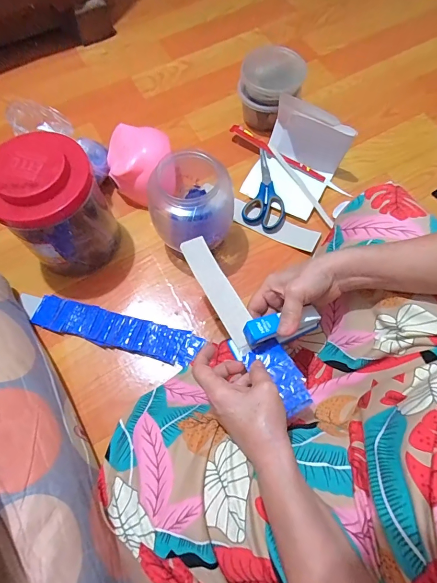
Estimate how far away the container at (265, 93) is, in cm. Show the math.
Edge pixels: (270, 45), (270, 133)
Actual size: about 16.6 cm
Apparent size = 133 - 45 = 88 px
Focal length: about 350 px
Distance from the camera = focal length * actual size / apparent size = 350 * 16.6 / 88 = 66.0 cm
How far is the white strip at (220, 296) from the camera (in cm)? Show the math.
Edge pixels: (187, 240), (250, 349)
Actual size: about 16.0 cm
Apparent size = sqrt((250 - 187)^2 + (349 - 240)^2) = 126 px
Distance from the camera = focal length * actual size / apparent size = 350 * 16.0 / 126 = 44.4 cm
